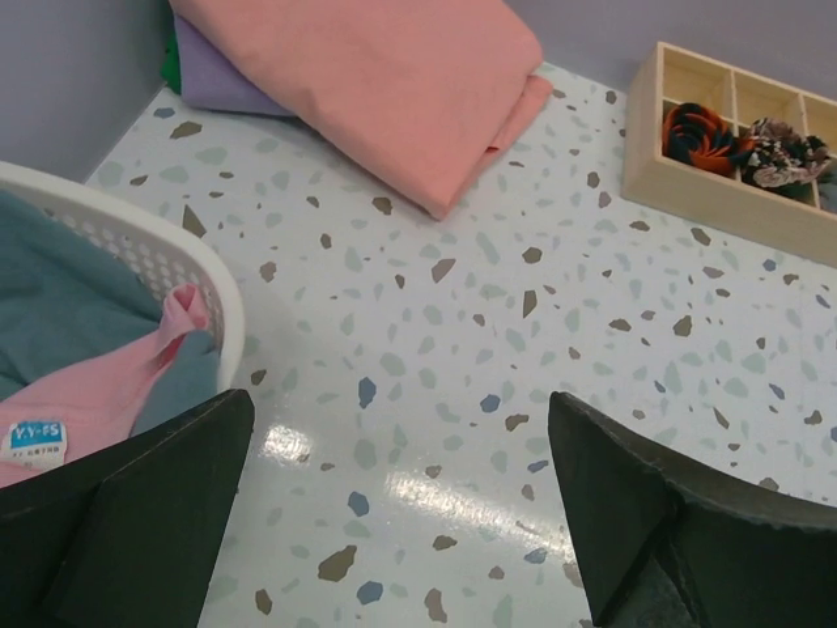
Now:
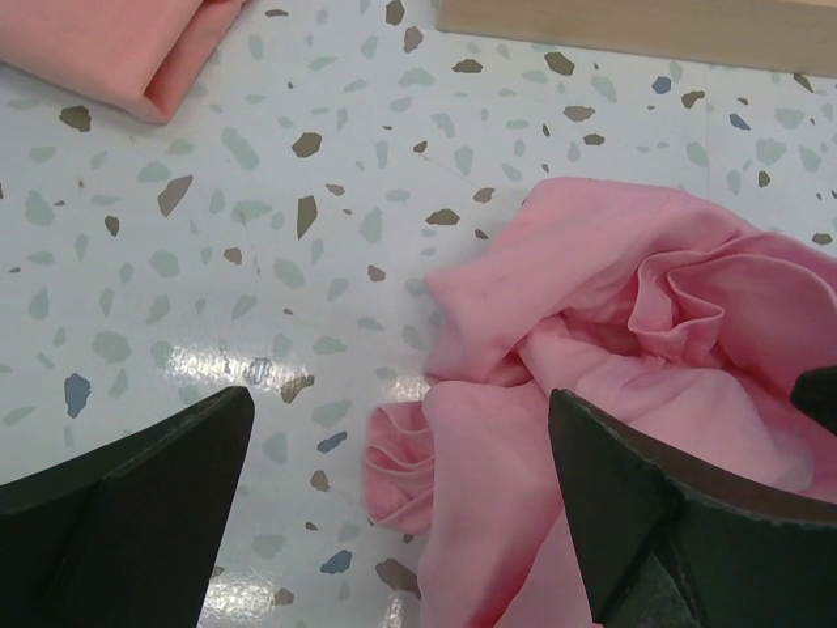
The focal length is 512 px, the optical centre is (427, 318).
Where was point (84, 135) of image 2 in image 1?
[386, 217]
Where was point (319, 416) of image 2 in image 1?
[530, 445]
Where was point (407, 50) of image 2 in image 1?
[600, 206]
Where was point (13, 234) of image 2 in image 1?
[335, 273]
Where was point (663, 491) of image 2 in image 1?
on the gripper
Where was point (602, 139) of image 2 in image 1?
[728, 293]
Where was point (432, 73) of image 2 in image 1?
[616, 225]
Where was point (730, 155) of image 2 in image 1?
[816, 323]
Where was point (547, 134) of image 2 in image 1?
[691, 282]
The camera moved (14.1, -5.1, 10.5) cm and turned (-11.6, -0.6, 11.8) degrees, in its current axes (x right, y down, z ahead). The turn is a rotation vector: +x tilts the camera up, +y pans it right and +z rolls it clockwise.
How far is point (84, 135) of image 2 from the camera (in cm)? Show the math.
Same point in image 1: (386, 217)
Lens distortion: small
Corrected for the turn = (386, 217) rotated by (11.6, 0.6, -11.8) degrees = (357, 115)
Disparity in x = 357 - 84 = 273 px
Pixels from centre = 357 - 427 = -70 px
Depth = (focal length × move right - pixels from centre × move ahead) / disparity = (512 × 14.1 - (-70) × 10.5) / 273 = (7219.2 - (-735)) / 273 = 7954.2 / 273 = 29.1 cm
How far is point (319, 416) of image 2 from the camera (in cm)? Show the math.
Same point in image 1: (530, 445)
Lens distortion: small
Corrected for the turn = (530, 445) rotated by (11.6, 0.6, -11.8) degrees = (546, 316)
Disparity in x = 546 - 319 = 227 px
Pixels from centre = 546 - 427 = 119 px
Depth = (focal length × move right - pixels from centre × move ahead) / disparity = (512 × 14.1 - 119 × 10.5) / 227 = (7219.2 - 1249.5) / 227 = 5969.7 / 227 = 26.3 cm
